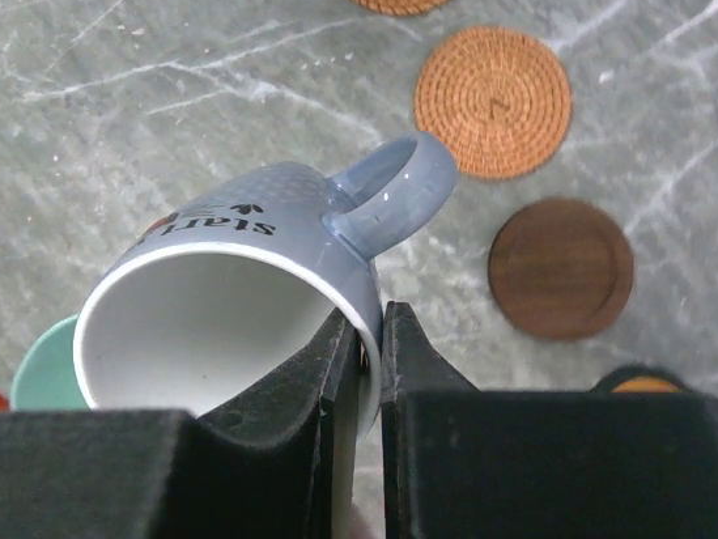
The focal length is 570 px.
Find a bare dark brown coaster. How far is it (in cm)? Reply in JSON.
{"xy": [561, 255], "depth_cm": 35.6}
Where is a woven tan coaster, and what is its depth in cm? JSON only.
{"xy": [492, 96], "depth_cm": 36.1}
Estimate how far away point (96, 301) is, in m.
0.116
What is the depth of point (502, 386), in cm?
36.1
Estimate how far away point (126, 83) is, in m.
0.381
